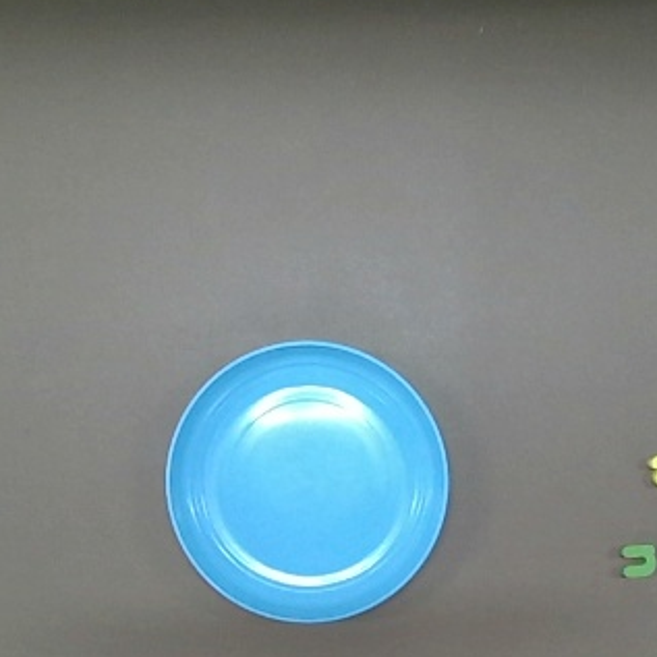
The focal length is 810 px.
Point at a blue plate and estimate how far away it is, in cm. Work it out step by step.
Pixel: (309, 469)
Edges: (166, 481), (446, 481)
Apparent size = 446 − 166 = 280 px
True size ≈ 19.7 cm
Distance from the camera = focal length × true size ÷ apparent size = 810 × 19.7 ÷ 280 = 57.0 cm
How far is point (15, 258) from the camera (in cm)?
58.7
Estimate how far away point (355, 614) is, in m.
0.56
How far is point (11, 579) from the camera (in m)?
0.59
